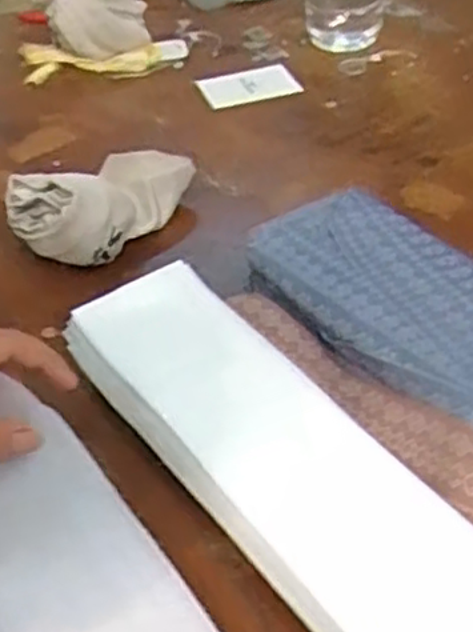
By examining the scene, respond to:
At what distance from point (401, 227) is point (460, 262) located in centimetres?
4.5

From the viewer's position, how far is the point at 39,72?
0.831m

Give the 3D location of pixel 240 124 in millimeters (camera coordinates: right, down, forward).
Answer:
(4, -172, 741)

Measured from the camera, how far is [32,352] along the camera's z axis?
42.2cm

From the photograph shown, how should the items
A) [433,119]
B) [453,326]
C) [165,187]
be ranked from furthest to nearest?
[433,119], [165,187], [453,326]

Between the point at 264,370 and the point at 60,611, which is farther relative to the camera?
the point at 264,370

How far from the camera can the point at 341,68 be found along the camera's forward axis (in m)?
0.813

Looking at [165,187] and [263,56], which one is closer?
[165,187]

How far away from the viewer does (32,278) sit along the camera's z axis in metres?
0.588

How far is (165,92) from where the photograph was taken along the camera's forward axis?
80.7 cm

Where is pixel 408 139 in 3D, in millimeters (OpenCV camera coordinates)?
(146, -150, 695)

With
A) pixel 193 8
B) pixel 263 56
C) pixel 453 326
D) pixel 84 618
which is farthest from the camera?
pixel 193 8

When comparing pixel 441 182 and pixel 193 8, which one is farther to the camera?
pixel 193 8

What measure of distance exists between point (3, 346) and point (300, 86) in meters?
0.474

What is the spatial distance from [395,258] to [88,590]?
0.248 m

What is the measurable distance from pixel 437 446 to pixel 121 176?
13.27 inches

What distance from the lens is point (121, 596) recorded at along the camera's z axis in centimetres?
37.3

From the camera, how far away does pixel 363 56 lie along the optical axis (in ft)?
2.690

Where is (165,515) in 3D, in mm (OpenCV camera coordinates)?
(-37, 103, 421)

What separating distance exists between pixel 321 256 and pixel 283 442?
13.1 cm

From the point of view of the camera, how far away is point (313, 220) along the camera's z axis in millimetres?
501

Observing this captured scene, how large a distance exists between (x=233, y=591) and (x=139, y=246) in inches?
11.74

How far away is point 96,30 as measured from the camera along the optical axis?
2.701 ft
